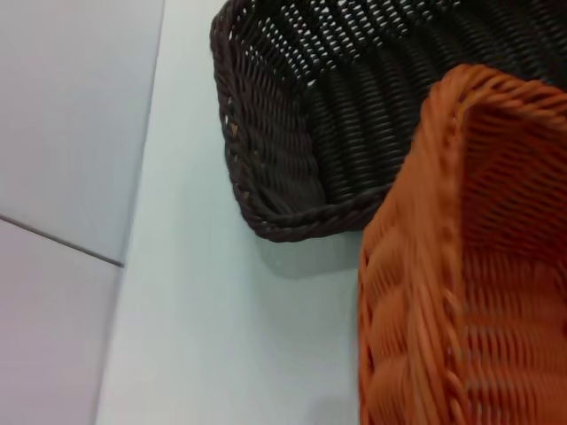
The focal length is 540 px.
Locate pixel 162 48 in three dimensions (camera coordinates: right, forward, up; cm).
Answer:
(-12.5, 59.0, 18.1)

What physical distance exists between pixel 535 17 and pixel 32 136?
0.411 m

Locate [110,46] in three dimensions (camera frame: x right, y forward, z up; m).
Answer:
(-0.167, 0.543, 0.168)

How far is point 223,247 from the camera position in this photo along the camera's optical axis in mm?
458

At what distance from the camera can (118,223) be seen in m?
0.518

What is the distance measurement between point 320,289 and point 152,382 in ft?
0.533

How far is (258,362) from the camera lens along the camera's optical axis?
0.399 m

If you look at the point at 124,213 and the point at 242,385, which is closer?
the point at 242,385

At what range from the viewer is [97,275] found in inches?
19.25

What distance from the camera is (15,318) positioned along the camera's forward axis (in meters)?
0.411

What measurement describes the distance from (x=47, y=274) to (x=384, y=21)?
14.00 inches

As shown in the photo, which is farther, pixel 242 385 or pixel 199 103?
pixel 199 103

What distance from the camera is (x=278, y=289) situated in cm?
41.6

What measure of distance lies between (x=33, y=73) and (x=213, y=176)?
17.0 centimetres

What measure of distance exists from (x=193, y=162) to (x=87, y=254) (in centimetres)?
12.7

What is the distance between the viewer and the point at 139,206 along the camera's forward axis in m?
0.526

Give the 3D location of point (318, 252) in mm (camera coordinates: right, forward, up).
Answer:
(31, 413, -29)

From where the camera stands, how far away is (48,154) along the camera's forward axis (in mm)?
456

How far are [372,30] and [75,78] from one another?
270 millimetres

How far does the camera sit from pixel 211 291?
0.449 m
